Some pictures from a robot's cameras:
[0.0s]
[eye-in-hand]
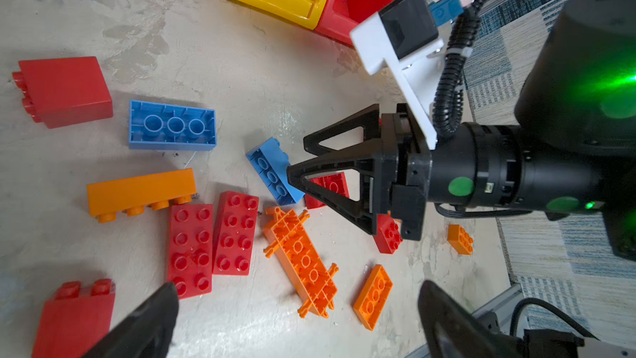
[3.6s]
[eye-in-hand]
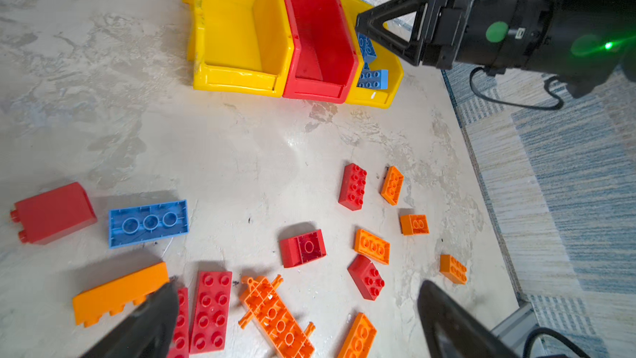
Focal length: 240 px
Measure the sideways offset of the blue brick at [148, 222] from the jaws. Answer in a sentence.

The sideways correction needed to align the end effector with the blue brick at [148, 222] is 5.7 inches left.

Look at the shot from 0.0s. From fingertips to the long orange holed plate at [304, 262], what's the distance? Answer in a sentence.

The long orange holed plate at [304, 262] lies roughly 6.1 inches from the fingertips.

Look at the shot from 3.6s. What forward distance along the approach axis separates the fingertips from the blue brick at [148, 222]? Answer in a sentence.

Only counting the approach direction, the blue brick at [148, 222] is forward of the fingertip plane by 4.6 inches.

